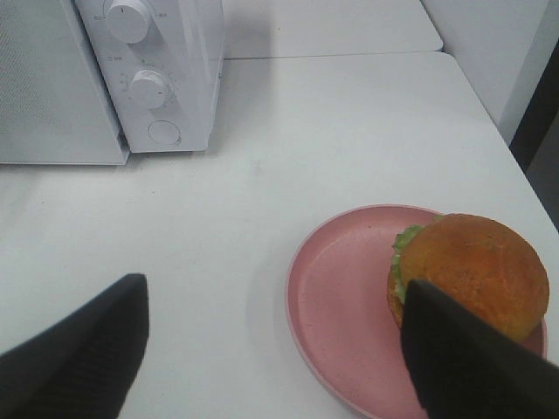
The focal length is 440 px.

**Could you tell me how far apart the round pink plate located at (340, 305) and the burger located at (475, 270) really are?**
The direct distance between the round pink plate located at (340, 305) and the burger located at (475, 270) works out to 12.8 centimetres.

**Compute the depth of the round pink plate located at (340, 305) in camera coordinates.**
The round pink plate located at (340, 305) appears at a camera distance of 38.9 centimetres.

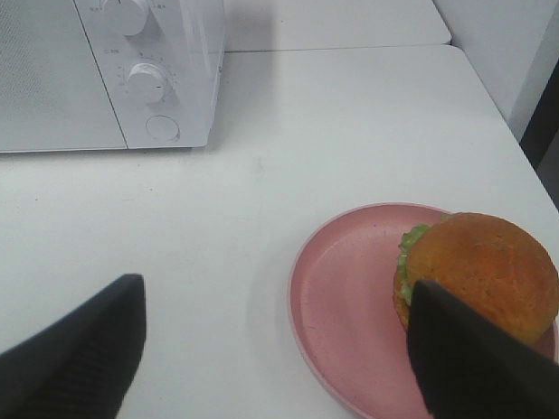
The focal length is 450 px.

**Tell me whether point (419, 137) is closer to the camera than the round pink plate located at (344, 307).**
no

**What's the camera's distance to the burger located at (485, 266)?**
The estimated depth of the burger located at (485, 266) from the camera is 30.3 centimetres.

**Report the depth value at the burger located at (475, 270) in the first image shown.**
The burger located at (475, 270) in the first image shown has a depth from the camera of 30.0 centimetres.

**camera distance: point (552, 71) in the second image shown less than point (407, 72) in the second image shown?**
yes

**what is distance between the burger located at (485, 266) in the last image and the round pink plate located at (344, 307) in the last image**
The distance from the burger located at (485, 266) in the last image to the round pink plate located at (344, 307) in the last image is 12.9 centimetres.

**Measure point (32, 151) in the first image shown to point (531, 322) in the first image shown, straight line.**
Measured in 3D, the distance from point (32, 151) in the first image shown to point (531, 322) in the first image shown is 51.8 centimetres.

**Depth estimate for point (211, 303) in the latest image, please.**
Relative to the camera, point (211, 303) in the latest image sits at a depth of 40.5 centimetres.

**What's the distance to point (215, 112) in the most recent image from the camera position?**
The range from the camera to point (215, 112) in the most recent image is 58.7 centimetres.

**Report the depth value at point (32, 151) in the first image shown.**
Looking through the camera, point (32, 151) in the first image shown is about 50.8 centimetres away.

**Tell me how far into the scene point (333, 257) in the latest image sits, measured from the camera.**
The distance from the camera to point (333, 257) in the latest image is 42.3 centimetres.

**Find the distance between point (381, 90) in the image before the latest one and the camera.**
The image puts point (381, 90) in the image before the latest one at a depth of 62.5 centimetres.

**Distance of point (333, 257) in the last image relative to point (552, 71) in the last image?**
Point (552, 71) in the last image and point (333, 257) in the last image sit about 33.6 centimetres from each other.

